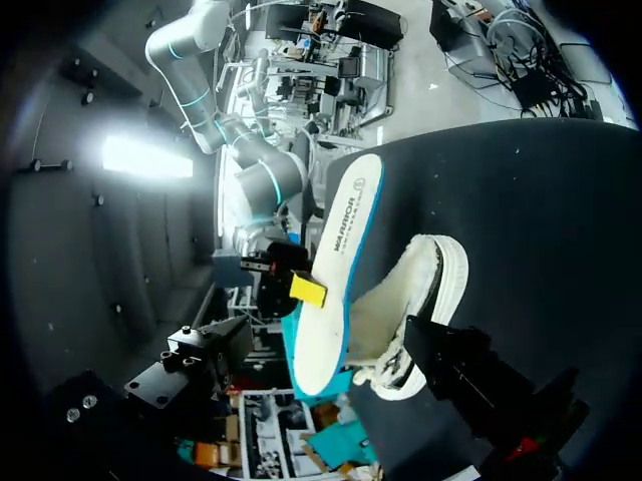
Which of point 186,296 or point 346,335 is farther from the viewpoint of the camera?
point 186,296

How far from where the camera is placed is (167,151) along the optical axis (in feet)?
6.061

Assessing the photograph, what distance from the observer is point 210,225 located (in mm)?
4286

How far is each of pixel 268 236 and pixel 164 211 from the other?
3887 mm

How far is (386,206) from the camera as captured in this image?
37.8 cm

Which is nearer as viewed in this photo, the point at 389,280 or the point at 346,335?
the point at 346,335

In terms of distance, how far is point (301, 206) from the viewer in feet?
4.552

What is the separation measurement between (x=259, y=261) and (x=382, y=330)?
18.7cm

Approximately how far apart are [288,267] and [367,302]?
112 millimetres

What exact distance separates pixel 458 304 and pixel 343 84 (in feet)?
7.650

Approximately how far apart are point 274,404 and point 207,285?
3172 millimetres

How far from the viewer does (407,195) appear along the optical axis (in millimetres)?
313

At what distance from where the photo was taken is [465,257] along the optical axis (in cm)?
20.3

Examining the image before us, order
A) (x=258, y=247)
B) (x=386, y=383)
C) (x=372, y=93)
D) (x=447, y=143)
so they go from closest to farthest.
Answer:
(x=447, y=143)
(x=386, y=383)
(x=258, y=247)
(x=372, y=93)

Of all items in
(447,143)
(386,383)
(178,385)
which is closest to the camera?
(178,385)

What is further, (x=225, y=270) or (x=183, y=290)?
(x=183, y=290)

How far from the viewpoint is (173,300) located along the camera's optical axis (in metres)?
3.237

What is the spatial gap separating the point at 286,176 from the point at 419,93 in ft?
4.613

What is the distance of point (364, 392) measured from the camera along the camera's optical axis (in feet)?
1.392

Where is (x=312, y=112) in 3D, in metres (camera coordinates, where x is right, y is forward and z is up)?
(-0.222, 2.809, 2.072)

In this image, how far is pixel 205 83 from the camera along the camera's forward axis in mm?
374

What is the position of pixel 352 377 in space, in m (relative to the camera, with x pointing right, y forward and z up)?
(0.071, 0.499, -0.359)

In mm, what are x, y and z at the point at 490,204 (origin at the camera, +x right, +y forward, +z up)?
(169, 169, 43)
